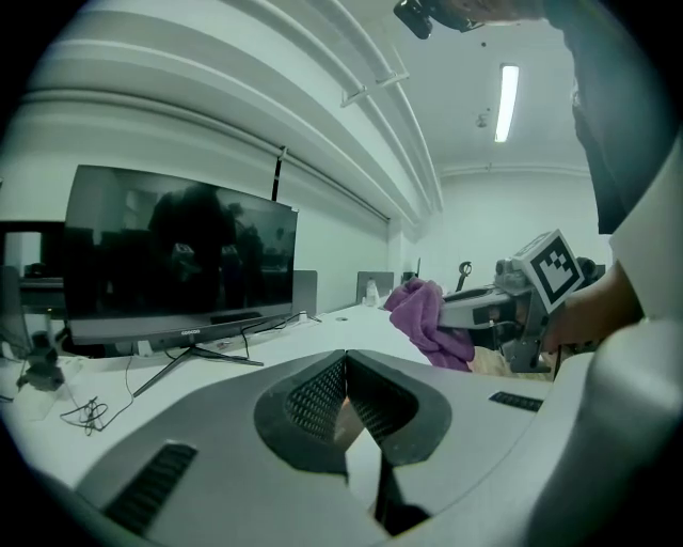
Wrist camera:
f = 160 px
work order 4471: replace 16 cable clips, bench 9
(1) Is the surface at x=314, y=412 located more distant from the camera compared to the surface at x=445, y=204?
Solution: No.
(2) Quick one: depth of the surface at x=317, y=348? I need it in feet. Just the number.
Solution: 1.7
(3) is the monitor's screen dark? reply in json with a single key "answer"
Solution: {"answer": "yes"}
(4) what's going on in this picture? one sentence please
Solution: a fisheye view of a white room shows a desk with a big dark monitor on it, while someone on the right uses a hand-held gripper with a black and white marker near some purple fabric.
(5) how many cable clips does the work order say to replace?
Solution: 16 cable clips
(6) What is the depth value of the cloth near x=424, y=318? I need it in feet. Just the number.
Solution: 0.6
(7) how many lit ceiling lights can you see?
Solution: just one
